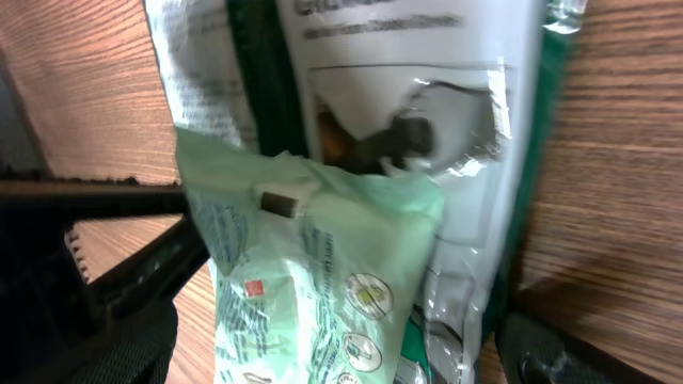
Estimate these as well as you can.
| the packet located at x=316, y=233 offset from fingertips along pointing direction | 0.8 cm |
| Up/down (gripper camera) from the tool axis to the packet located at x=316, y=233 | up |
| the packet located at x=316, y=233 offset left or right of the jaws | left by 0.6 cm |
